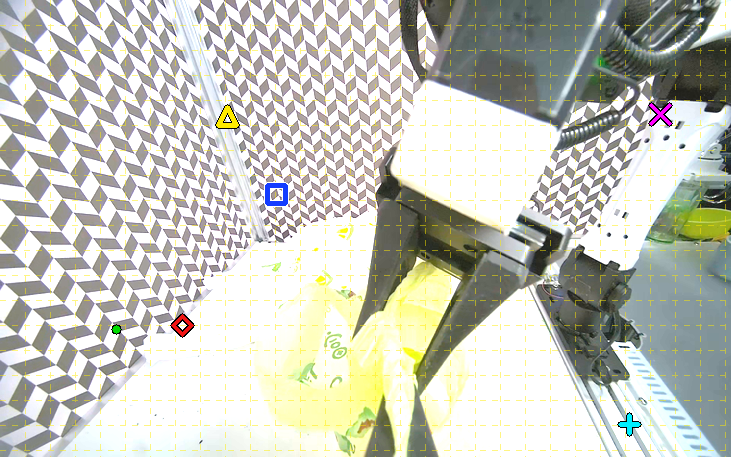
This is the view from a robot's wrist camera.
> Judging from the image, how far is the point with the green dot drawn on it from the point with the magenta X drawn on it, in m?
0.822
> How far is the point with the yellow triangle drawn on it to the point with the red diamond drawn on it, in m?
0.446
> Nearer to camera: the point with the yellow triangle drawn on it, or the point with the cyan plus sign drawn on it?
point with the cyan plus sign drawn on it
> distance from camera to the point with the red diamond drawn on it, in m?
0.489
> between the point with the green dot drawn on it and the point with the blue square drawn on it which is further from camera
point with the blue square drawn on it
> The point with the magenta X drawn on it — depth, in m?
0.303
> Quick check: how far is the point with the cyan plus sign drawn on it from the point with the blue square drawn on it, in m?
0.799
